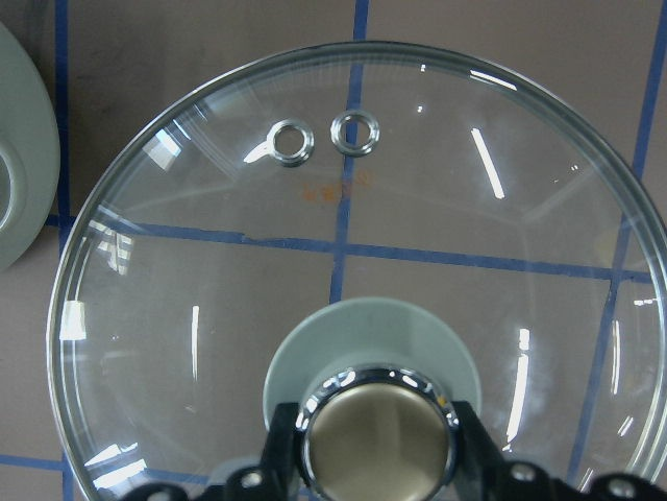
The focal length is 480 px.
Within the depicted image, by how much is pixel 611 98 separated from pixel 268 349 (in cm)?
34.3

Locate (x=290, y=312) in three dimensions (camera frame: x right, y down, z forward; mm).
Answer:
(-42, 55, 410)

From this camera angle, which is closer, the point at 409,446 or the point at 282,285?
the point at 409,446

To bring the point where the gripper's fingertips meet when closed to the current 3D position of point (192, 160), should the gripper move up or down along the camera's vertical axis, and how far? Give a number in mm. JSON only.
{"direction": "up", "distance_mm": 96}

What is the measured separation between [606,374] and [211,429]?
12.70 inches

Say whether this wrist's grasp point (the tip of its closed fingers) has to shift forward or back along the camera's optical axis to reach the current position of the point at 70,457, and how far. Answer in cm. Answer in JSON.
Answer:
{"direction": "forward", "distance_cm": 3.3}

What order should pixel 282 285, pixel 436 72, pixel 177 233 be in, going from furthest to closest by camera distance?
pixel 282 285, pixel 177 233, pixel 436 72

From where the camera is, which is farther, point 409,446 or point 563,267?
point 563,267

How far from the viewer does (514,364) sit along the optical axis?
0.384m

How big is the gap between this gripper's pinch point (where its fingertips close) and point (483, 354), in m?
0.251

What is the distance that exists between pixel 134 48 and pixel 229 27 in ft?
0.256

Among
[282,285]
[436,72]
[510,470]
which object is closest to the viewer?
[510,470]

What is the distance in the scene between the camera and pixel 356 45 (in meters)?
0.170

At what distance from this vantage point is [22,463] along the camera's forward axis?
0.458 meters

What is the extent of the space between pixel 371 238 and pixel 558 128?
0.793 feet

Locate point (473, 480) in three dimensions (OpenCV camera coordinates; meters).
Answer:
(0.035, 0.061, 0.125)

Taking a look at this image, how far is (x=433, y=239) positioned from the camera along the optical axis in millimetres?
406

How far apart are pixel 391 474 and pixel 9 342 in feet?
1.441

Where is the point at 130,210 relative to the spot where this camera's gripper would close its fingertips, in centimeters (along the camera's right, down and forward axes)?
(-9.3, -7.5, 2.9)

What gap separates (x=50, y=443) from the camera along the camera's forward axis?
1.487ft

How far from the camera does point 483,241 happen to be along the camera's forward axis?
0.396 m

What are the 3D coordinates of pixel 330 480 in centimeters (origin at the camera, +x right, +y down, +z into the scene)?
(-0.2, 6.2, 12.8)

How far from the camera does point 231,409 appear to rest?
40.3 cm

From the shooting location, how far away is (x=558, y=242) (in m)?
0.378

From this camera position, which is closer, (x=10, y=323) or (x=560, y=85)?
(x=560, y=85)

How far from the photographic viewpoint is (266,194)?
1.248 feet

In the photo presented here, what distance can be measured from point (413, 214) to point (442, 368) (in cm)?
25.6
